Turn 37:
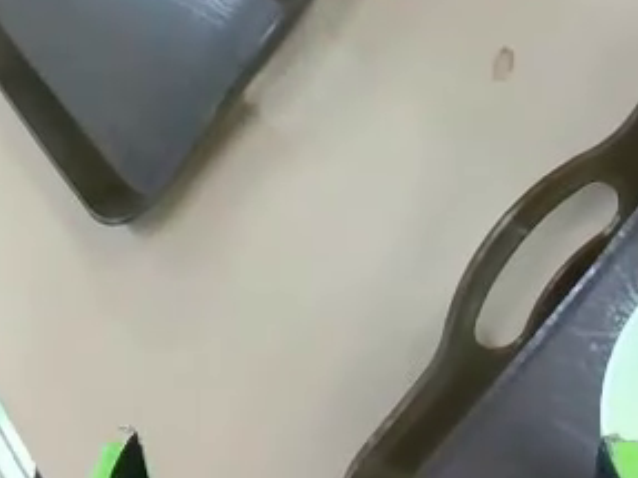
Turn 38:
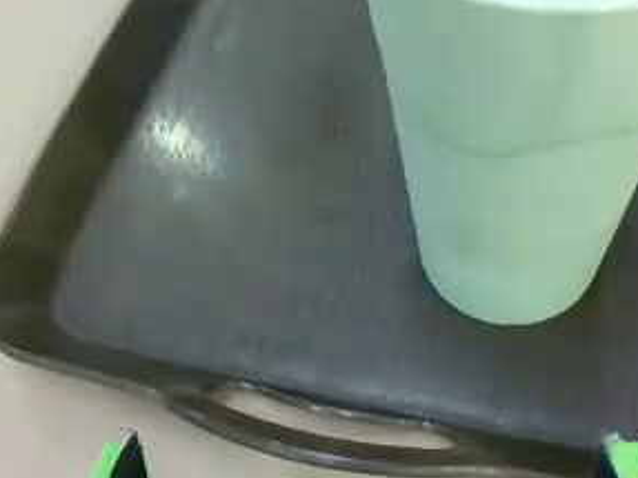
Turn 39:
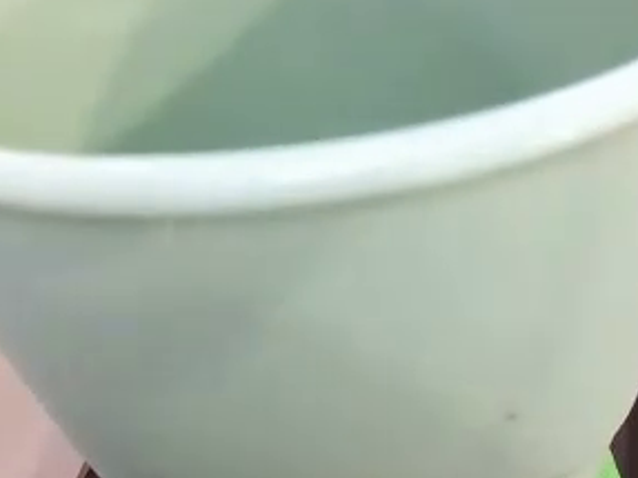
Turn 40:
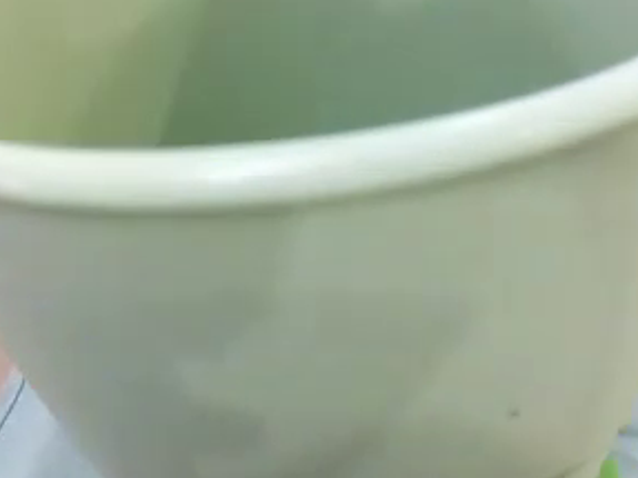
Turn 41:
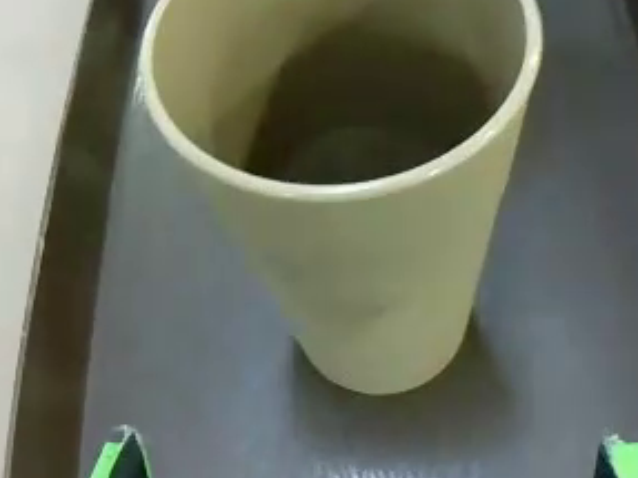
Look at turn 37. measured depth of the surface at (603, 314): 31.5 cm.
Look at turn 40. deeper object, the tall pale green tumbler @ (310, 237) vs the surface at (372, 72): The surface at (372, 72).
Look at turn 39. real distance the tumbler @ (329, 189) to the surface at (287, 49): 7.8 cm.
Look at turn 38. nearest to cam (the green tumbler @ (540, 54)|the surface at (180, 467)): The green tumbler @ (540, 54).
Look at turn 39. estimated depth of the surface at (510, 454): 7.1 cm.
